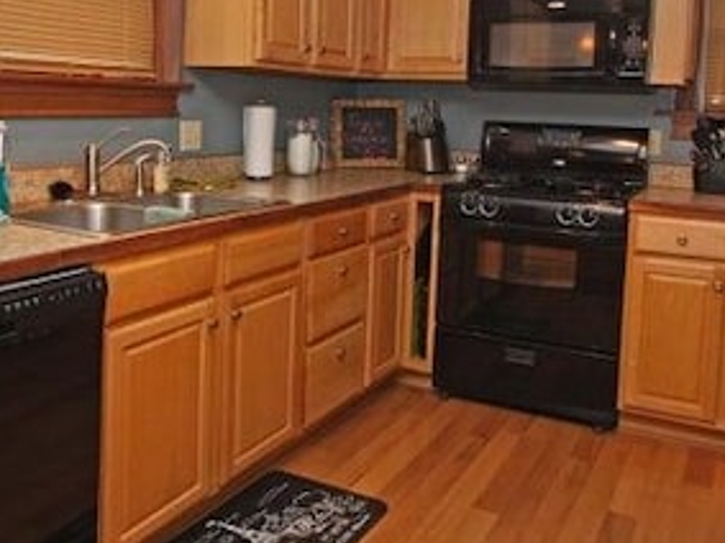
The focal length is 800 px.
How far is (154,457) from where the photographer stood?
87.4 inches

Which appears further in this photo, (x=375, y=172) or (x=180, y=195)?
(x=375, y=172)

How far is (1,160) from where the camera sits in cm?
233

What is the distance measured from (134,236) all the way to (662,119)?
2.54 meters

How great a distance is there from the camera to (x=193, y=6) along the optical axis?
2955mm

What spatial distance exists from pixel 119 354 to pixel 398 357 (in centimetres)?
174

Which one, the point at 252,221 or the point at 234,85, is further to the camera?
the point at 234,85

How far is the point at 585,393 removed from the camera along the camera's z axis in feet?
10.8

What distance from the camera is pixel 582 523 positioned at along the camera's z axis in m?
2.59

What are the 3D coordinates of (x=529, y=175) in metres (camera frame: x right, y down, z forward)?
(0.77, -0.46, 3.71)

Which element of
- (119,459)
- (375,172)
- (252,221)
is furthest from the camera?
(375,172)

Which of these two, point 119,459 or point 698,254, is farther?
point 698,254

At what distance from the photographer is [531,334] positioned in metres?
3.35

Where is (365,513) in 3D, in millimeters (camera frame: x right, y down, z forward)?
(8, 734, 2593)

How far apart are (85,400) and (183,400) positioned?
1.28 feet

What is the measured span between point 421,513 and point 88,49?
6.10 feet

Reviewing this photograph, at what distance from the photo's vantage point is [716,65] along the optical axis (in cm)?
346

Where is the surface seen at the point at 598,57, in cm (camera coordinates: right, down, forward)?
(99, -90, 330)

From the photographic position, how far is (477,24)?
3524 millimetres

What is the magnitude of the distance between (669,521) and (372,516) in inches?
36.8

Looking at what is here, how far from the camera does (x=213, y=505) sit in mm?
2590

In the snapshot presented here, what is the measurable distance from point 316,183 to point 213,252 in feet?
3.69

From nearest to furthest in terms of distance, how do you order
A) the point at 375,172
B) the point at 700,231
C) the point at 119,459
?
1. the point at 119,459
2. the point at 700,231
3. the point at 375,172
